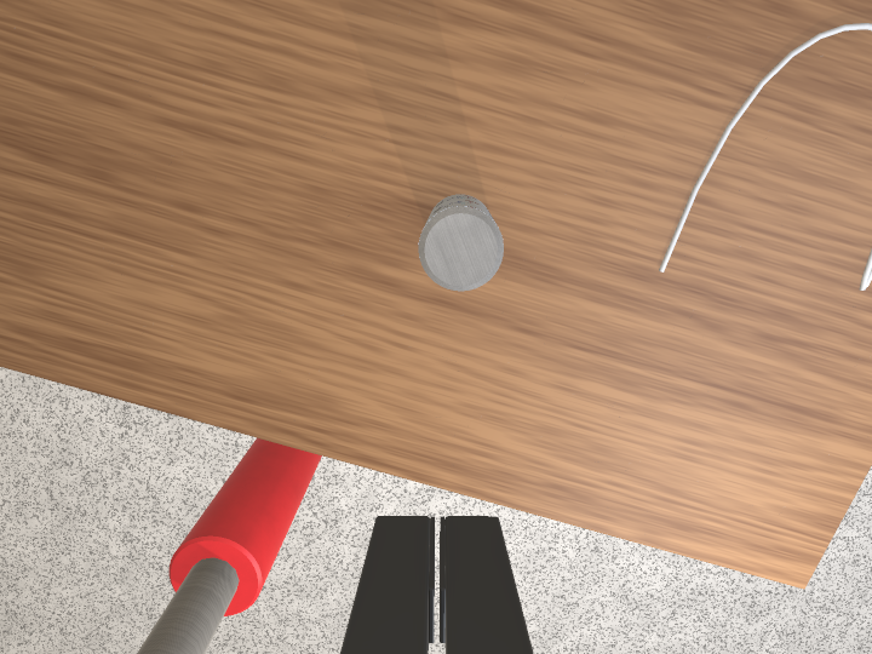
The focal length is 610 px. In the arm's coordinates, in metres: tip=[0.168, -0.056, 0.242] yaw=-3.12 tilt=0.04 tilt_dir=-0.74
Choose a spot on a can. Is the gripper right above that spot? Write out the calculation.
Can: pixel (460, 244)
Where the gripper would land: (451, 271)
Gap right in the image ≈ 0.005 m
Gap up in the image ≈ 0.017 m
Image right, in the arm's axes = (cos(yaw), sin(yaw)) = (cos(-3.12), sin(-3.12)) = (-1.000, -0.022)
Image up, in the arm's axes = (-sin(yaw), cos(yaw)) = (0.022, -1.000)
Move = gap right × image right + gap up × image up = 0.005 × (-1.000, -0.022) + 0.017 × (0.022, -1.000) = (-0.005, -0.017) m
Target = tip + move = (0.168, -0.056) + (-0.005, -0.017) = (0.163, -0.073) m
Distance to move = √((-0.005)² + (-0.017)²) = 0.018 m
Lined up (within 0.02 m)? 0.018 < 0.02, so yes
